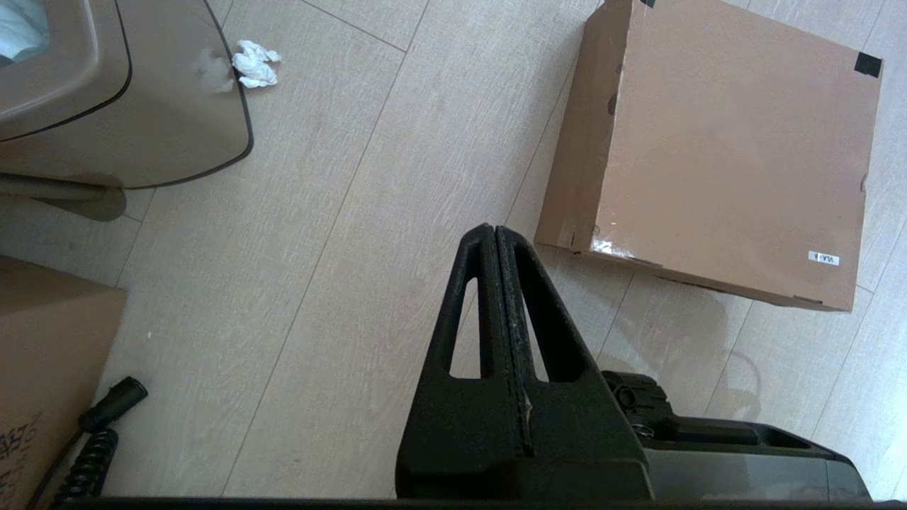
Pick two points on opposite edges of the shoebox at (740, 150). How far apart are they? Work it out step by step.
Physical size ≈ 37.5 cm
Opposite edges: (567, 109), (864, 180)
Size in the image = √((864 - 567)² + (180 - 109)²) = 305 px
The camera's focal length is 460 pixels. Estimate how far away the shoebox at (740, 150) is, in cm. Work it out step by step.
Depth = focal length × physical size / size in the image = 460 × 37.5 / 305 = 56.6 cm
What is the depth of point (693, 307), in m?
0.716
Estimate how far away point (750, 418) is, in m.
0.753
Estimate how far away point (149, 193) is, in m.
0.564
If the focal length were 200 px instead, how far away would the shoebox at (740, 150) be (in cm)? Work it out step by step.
Depth = focal length × physical size / size in the image = 200 × 37.5 / 305 = 24.6 cm
